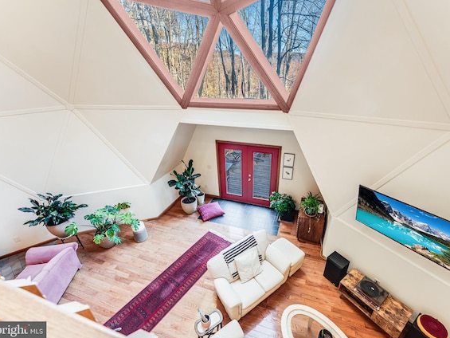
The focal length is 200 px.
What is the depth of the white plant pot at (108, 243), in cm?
437.9
